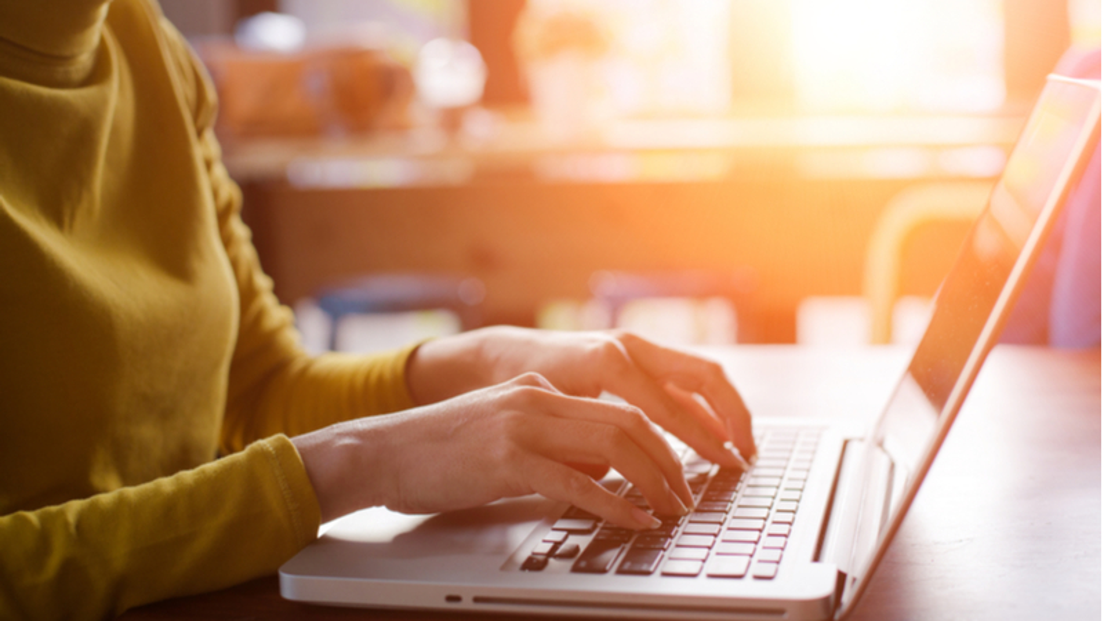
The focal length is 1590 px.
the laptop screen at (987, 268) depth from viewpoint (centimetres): 70.0
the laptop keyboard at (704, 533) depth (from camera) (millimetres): 654
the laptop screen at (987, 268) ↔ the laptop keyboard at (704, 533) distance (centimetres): 17.6
